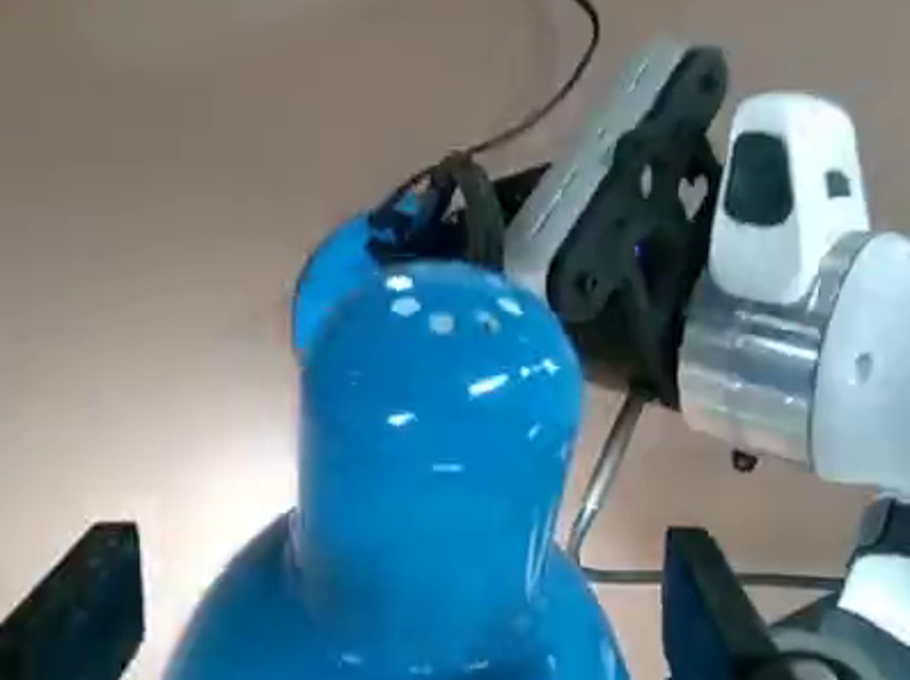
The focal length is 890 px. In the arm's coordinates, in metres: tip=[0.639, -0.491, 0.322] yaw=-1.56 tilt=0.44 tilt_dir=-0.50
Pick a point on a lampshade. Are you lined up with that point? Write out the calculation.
Lampshade: at (416, 605)
Spot straight below the gripper: (408, 538)
Error right in the image ≈ -0.003 m
Error up in the image ≈ -0.007 m
Image right, in the arm's axes = (cos(yaw), sin(yaw)) = (cos(-1.56), sin(-1.56)) = (0.011, -1.000)
Image up, in the arm's axes = (-sin(yaw), cos(yaw)) = (1.000, 0.011)
Move = error right * image right + error up * image up = -0.003 * (0.011, -1.000) + (-0.007) * (1.000, 0.011) = (-0.007, 0.003) m
Goal = tip + move = (0.639, -0.491) + (-0.007, 0.003) = (0.632, -0.488) m
Distance to move = sqrt((-0.007)^2 + 0.003^2) = 0.008 m
Lined up (within 0.02 m)? 0.008 < 0.02, so yes
